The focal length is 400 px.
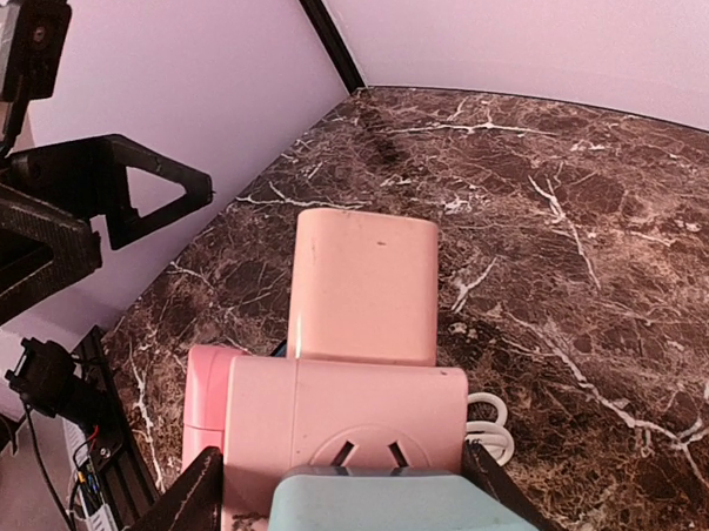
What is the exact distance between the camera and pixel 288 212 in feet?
1.910

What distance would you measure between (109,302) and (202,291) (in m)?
0.233

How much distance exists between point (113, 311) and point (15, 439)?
339mm

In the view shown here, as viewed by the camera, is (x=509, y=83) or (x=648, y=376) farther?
(x=509, y=83)

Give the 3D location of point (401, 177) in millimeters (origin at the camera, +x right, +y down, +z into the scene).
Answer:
(62, -115, 522)

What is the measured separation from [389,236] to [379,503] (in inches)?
2.77

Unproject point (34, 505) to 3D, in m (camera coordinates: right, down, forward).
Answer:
(-0.482, 0.367, 0.398)

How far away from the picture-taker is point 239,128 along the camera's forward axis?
2.293 feet

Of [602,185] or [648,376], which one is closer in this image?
[648,376]

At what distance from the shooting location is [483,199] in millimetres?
435

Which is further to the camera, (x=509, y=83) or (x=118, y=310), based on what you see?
(x=118, y=310)

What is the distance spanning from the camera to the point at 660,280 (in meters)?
0.283

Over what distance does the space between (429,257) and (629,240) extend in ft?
1.039

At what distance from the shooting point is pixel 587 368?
27.2 centimetres

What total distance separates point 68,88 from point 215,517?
65.9cm

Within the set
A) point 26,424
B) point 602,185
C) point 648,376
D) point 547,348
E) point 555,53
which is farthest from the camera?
point 26,424

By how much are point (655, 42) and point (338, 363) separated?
1.744 ft

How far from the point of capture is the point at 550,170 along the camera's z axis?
418 mm

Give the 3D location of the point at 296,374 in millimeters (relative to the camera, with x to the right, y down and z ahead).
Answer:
(-13, 25, 89)

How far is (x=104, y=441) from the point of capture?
0.421m

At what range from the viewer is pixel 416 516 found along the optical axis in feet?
0.189

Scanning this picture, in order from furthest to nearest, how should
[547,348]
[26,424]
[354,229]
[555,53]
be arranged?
[26,424], [555,53], [547,348], [354,229]

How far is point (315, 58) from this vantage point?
75.6 centimetres
